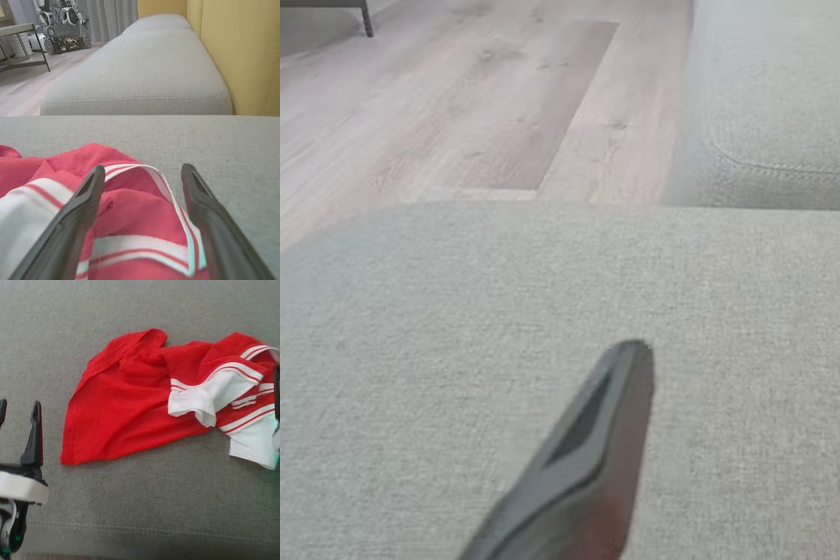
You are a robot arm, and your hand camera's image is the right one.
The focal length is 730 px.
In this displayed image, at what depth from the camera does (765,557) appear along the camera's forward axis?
219mm

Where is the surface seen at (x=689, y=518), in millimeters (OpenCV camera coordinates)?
(41, 78, 236)

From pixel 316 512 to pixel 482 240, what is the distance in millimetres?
193

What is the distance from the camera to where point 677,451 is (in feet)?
0.858

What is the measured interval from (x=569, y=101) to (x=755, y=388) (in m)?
1.543

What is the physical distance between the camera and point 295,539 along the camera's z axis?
26.4cm

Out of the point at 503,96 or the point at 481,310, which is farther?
the point at 503,96

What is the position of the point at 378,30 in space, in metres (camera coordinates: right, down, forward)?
(-0.490, -0.707, 2.324)

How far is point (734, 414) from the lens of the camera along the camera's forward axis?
273mm

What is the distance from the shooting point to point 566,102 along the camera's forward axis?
1756mm

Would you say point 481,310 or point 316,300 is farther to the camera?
point 316,300

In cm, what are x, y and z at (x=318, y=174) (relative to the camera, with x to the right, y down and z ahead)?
(-40.6, -18.5, 147.2)

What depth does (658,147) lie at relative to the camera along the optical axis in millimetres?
1511

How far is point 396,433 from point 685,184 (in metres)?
0.426

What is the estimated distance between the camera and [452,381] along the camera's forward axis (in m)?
0.321

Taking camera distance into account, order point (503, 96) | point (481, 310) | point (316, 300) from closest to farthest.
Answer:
point (481, 310) < point (316, 300) < point (503, 96)

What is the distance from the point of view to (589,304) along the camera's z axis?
35.3 cm

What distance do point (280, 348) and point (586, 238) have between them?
0.153 metres

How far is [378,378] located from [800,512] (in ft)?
0.604

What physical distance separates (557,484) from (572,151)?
4.762 feet

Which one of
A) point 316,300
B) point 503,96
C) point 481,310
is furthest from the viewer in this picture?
point 503,96

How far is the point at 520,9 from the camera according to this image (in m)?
2.540

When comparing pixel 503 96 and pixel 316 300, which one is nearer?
pixel 316 300
